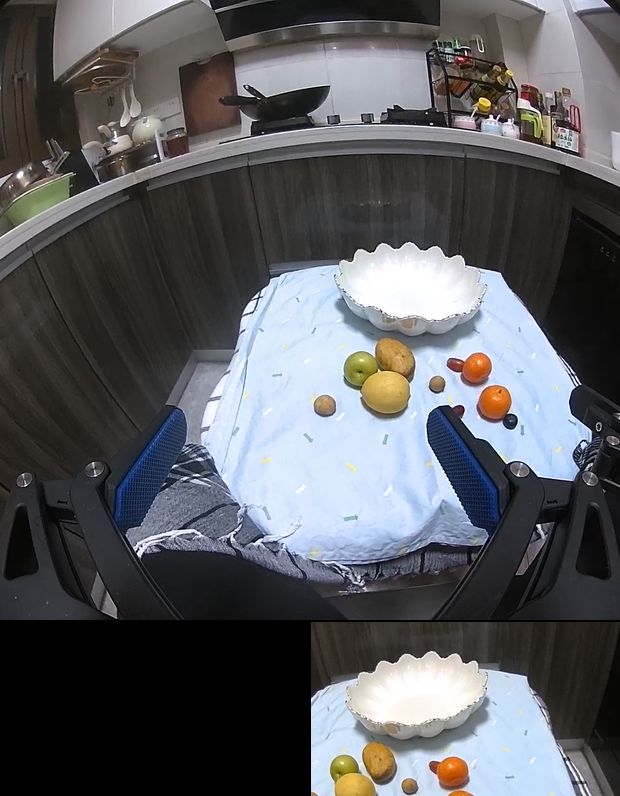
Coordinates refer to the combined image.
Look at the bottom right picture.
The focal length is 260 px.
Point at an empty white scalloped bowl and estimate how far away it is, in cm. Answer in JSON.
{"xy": [417, 703], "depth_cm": 54.2}
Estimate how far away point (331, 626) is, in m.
0.678
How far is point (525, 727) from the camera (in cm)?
46.2
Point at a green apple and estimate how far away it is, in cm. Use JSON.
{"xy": [343, 767], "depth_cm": 36.6}
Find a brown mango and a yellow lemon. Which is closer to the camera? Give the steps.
Brown mango: pixel (378, 761), depth ≈ 38.5 cm
Yellow lemon: pixel (355, 792), depth ≈ 32.3 cm
Depths: 32.3 < 38.5
Closer to the camera: yellow lemon
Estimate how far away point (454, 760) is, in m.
0.362
